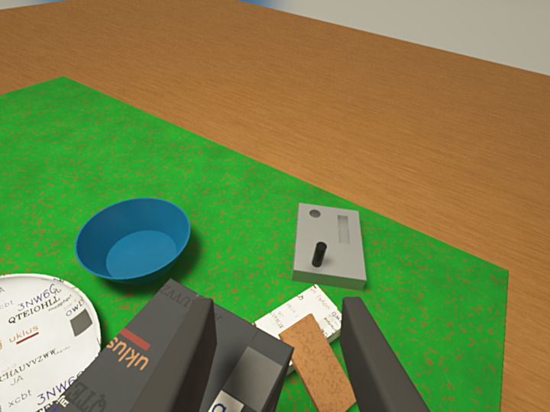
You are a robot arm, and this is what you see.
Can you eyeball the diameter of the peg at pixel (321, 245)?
13 mm
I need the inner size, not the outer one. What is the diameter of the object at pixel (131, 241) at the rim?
126 mm
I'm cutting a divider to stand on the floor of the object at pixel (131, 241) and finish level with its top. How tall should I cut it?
42 mm
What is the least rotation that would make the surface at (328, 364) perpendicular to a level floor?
63°
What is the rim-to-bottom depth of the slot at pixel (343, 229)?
8 mm
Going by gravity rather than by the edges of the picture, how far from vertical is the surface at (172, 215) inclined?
25°
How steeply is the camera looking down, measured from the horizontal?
43°
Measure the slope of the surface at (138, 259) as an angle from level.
0°
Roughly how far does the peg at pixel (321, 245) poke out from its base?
34 mm
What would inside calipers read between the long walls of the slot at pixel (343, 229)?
15 mm
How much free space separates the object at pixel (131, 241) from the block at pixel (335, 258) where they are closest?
133 mm
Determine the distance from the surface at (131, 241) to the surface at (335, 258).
273 mm
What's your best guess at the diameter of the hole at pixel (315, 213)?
17 mm
